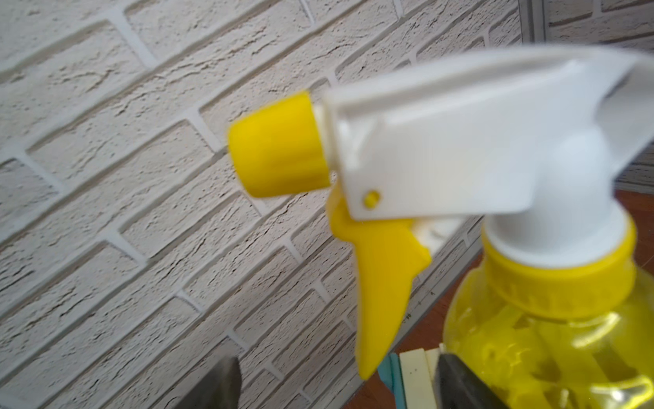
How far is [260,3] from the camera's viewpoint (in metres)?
0.30

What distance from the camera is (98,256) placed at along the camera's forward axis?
0.954ft

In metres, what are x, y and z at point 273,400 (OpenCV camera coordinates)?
(-0.089, 0.311, 0.441)

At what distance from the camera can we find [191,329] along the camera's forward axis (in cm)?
35.3

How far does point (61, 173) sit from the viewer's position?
265 millimetres

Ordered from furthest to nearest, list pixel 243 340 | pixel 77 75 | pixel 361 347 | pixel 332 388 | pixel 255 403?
pixel 332 388 > pixel 255 403 > pixel 243 340 > pixel 77 75 > pixel 361 347

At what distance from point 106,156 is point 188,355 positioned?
9.90 inches

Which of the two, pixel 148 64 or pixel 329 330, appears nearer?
pixel 148 64

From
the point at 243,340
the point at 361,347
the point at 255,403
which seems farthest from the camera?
the point at 255,403

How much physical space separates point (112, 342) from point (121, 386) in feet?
0.20

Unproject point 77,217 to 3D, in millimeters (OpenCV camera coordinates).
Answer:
(-247, 12, 276)

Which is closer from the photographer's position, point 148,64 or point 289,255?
point 148,64

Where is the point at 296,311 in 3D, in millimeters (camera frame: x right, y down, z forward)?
(-48, 161, 420)

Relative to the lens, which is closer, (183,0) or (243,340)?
(183,0)

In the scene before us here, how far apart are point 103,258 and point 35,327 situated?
0.288 feet

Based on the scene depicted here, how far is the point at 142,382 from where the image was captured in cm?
34.1

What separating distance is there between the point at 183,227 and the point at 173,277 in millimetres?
60

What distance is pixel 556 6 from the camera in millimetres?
466

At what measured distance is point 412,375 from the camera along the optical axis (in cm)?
18.6

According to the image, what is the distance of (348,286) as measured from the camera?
454 millimetres

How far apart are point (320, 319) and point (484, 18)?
1.811ft

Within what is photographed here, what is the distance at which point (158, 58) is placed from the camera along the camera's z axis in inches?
10.83

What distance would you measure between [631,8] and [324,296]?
641 millimetres
